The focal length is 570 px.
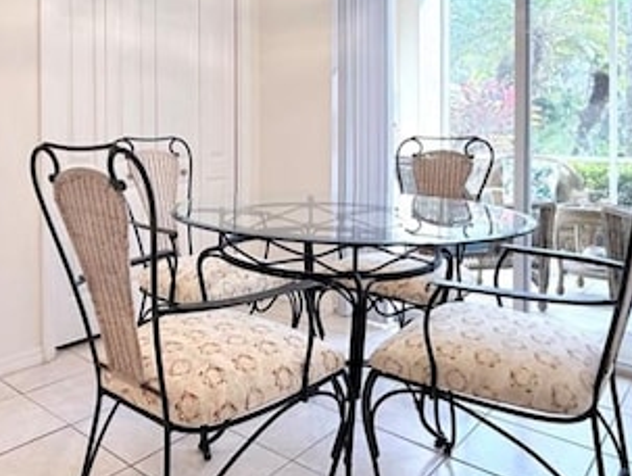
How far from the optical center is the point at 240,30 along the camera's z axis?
349cm

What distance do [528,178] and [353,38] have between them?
1224 mm

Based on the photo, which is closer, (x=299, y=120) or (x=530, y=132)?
(x=530, y=132)

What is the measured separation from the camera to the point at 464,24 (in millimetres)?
3303

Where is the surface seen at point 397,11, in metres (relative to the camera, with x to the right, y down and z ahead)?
(0.51, -1.48, 3.61)

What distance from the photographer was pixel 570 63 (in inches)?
110

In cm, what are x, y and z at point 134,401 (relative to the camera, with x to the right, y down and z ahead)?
(-44, 38, 142)

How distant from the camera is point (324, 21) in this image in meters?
3.41

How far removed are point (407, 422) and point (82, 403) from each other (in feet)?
4.10

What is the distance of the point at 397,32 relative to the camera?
3514mm

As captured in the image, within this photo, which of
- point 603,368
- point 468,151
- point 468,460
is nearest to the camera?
point 603,368

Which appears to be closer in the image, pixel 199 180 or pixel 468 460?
pixel 468 460

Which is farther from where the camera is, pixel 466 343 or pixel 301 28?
pixel 301 28

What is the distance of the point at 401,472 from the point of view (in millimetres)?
2028

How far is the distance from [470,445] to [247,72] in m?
2.43

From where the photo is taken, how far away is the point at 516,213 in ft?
7.04

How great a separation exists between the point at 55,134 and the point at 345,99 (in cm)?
168

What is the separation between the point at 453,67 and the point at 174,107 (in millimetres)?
1655

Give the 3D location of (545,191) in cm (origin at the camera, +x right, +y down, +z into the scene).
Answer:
(108, -26, 297)

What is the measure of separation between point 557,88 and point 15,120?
252 centimetres

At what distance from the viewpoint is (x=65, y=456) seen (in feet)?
6.42

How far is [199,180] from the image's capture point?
11.2ft

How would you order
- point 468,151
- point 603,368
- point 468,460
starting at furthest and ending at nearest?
point 468,151
point 468,460
point 603,368
